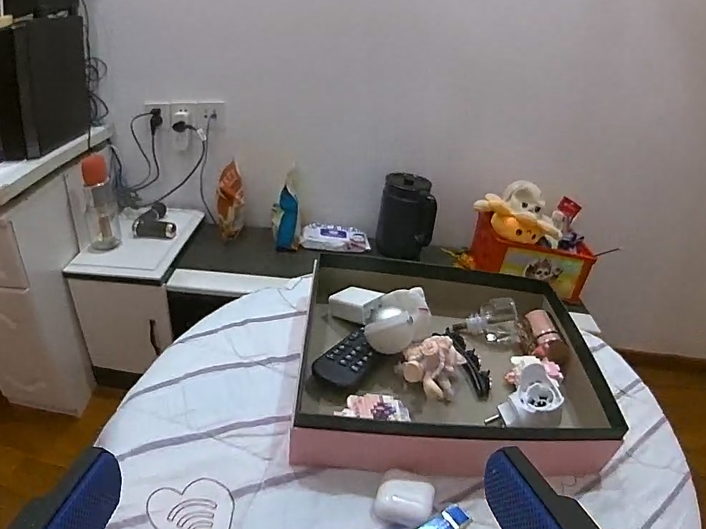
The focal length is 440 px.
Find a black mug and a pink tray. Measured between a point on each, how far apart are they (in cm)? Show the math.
Black mug: at (404, 216), depth ≈ 112.2 cm
Pink tray: at (453, 452), depth ≈ 30.3 cm
Difference in the image plane ≈ 41.3 cm
Depth difference = 112.2 − 30.3 = 81.9 cm
Straight-line distance = √(difference in the image plane² + depth difference²) = √(41.3² + 81.9²) = 91.7 cm
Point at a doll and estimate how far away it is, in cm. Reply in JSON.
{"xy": [435, 363], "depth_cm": 35.8}
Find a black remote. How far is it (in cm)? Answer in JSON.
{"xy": [346, 358], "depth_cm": 39.3}
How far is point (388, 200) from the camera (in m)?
1.142
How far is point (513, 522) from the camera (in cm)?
8.7
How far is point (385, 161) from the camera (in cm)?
118.4
